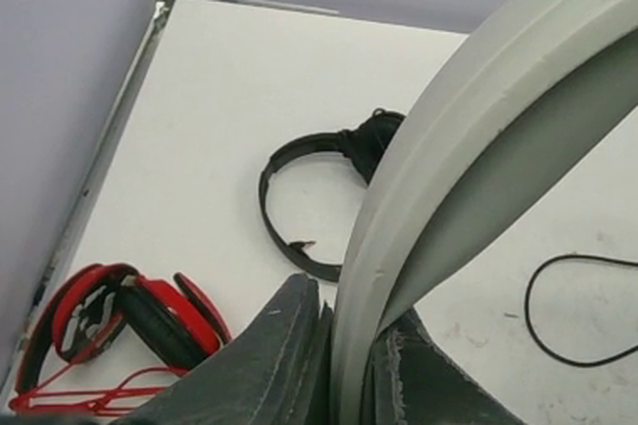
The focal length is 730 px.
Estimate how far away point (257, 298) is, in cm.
63.8
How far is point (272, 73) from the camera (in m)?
0.78
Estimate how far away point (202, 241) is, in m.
0.66
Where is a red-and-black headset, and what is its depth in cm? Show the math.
Pixel: (109, 299)
Endpoints: (31, 333), (213, 306)
Span in pixels = sqrt((213 - 31)**2 + (333 - 306)**2) = 184 px
True span ~ 13.6 cm
Depth = focal length * true span / span in pixels = 730 * 13.6 / 184 = 54.0 cm
